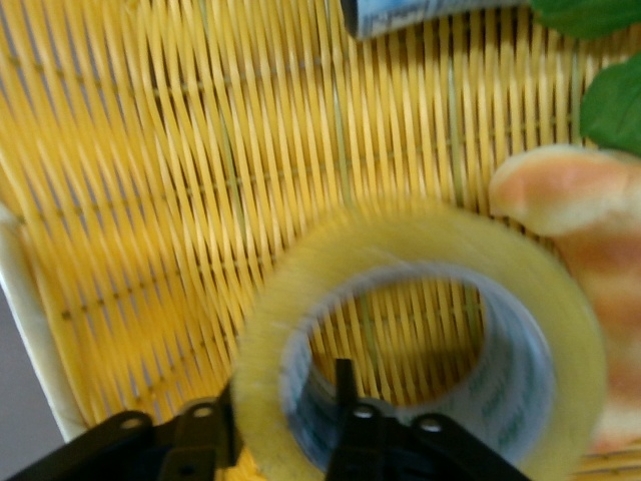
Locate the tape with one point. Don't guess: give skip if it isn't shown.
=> [420, 342]
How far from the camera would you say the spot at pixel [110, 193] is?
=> 0.139 m.
